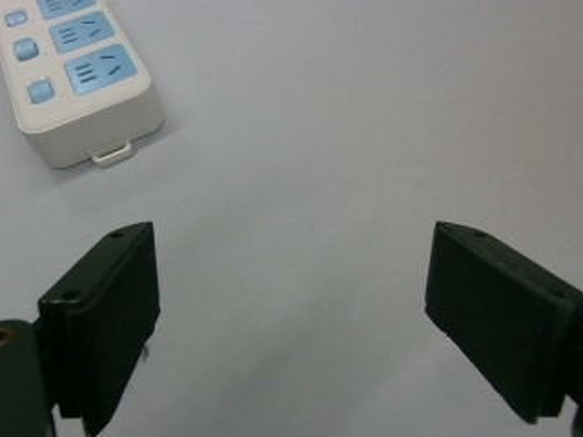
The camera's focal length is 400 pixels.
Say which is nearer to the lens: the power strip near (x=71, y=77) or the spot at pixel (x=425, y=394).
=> the spot at pixel (x=425, y=394)
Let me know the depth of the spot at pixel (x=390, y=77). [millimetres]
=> 249 mm
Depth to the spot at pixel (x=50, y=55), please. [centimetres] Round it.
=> 21 cm
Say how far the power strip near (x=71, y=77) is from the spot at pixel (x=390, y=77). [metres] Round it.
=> 0.18 m
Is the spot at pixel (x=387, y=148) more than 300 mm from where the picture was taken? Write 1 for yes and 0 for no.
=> 0
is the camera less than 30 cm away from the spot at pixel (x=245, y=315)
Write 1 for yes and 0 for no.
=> 1
